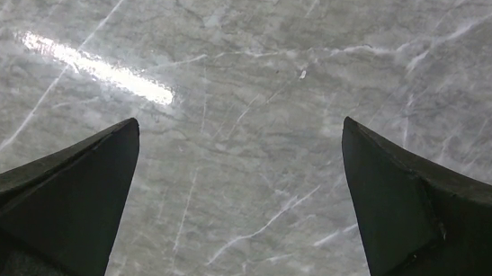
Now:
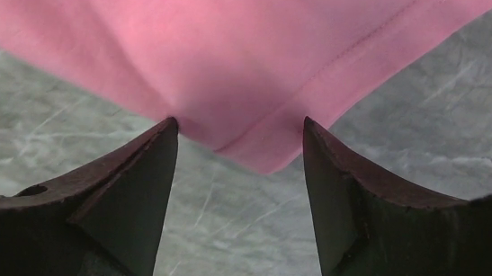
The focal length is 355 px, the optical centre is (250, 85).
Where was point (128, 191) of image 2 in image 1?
on the gripper
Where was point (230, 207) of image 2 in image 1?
[219, 112]
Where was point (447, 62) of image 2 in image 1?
out of view
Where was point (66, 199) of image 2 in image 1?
on the gripper
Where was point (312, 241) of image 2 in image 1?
[279, 134]
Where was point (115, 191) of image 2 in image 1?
on the gripper
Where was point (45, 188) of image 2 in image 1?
on the gripper
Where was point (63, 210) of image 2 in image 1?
on the gripper
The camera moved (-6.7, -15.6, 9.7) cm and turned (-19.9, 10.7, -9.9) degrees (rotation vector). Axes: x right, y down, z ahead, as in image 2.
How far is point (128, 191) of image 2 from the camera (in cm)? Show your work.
Match in image 1: it moves with the camera, so can't triangulate
Depth ≈ 9.2 cm
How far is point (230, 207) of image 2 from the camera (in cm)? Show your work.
Match in image 1: (219, 112)
Lens distortion: small
With the camera's turn undone = (219, 112) rotated by (19.9, -10.7, 9.9) degrees = (154, -27)
Parallax in y = -27 − 207 = -234 px
Pixels from centre = -27 − 85 = -112 px
Depth = (focal length × move down − pixels from centre × move ahead) / parallax = (355 × (-15.6) − (-112) × 9.7) / (-234) = (-5538 − (-1086.4)) / (-234) = -4451.6 / (-234) = 19.0 cm
